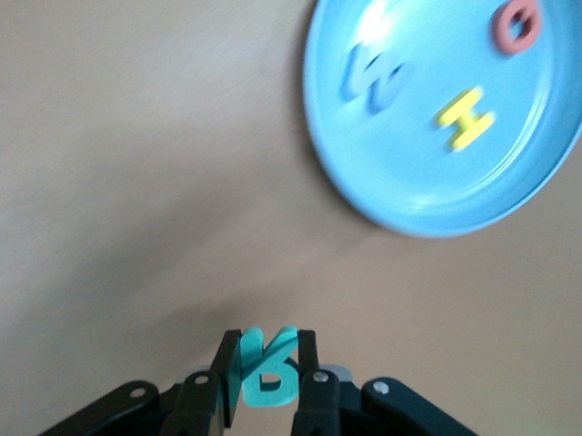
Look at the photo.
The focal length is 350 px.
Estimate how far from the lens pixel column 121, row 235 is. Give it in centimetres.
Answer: Roughly 21.4 centimetres from the viewpoint.
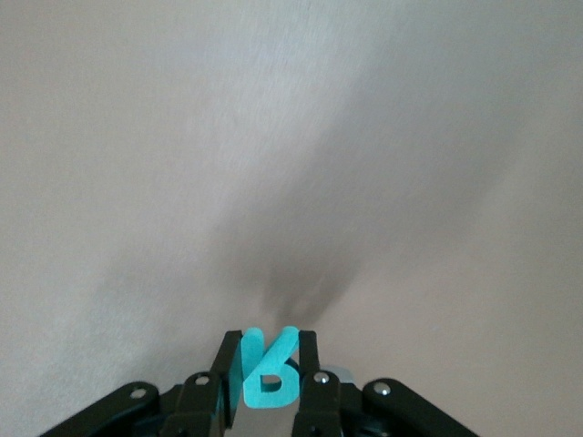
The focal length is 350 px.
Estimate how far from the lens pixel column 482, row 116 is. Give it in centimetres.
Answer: Roughly 20.5 centimetres from the viewpoint.
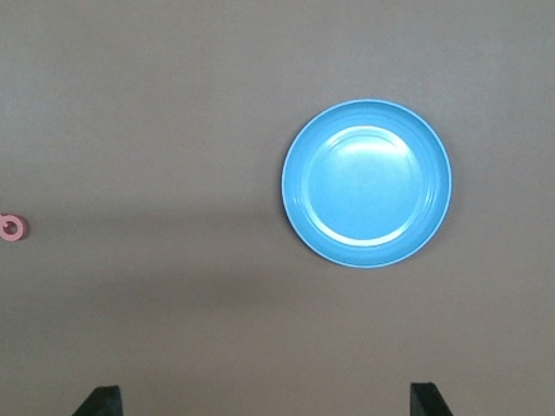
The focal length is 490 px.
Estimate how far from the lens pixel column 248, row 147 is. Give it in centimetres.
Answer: Roughly 59.5 centimetres from the viewpoint.
